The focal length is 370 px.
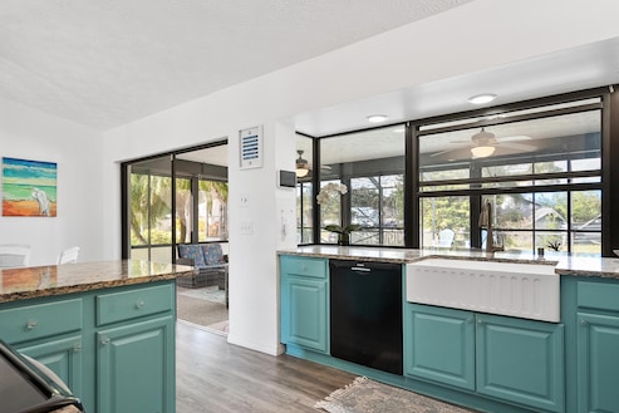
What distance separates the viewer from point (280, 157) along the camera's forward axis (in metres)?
3.24

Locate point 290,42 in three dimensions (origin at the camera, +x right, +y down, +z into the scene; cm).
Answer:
(-14, -120, 278)

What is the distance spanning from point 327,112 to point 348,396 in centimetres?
213

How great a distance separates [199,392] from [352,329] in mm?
1157

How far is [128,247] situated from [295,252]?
10.3ft

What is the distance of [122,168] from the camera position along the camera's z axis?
5077 mm

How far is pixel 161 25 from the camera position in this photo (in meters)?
2.66

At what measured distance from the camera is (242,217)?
11.2ft

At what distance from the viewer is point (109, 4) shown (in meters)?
2.44

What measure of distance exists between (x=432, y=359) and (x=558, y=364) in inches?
27.1

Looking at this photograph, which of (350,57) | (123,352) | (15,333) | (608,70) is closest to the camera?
(15,333)

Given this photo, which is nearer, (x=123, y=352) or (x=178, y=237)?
(x=123, y=352)

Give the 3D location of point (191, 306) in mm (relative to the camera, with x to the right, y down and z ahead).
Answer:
(-1566, 1339, 4883)

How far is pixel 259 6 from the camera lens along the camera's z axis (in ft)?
7.85

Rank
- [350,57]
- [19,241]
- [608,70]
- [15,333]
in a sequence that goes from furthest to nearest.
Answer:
[19,241], [350,57], [608,70], [15,333]

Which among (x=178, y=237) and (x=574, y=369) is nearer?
(x=574, y=369)

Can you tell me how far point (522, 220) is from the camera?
2.84 meters

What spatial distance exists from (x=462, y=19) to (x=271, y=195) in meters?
1.87

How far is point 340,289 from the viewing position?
2.85 m

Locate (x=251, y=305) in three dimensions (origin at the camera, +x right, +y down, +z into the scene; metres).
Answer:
(-0.52, 0.90, 3.34)

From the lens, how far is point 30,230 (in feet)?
14.5

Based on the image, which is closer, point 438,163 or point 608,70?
point 608,70

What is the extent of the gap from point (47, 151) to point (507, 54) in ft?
16.5
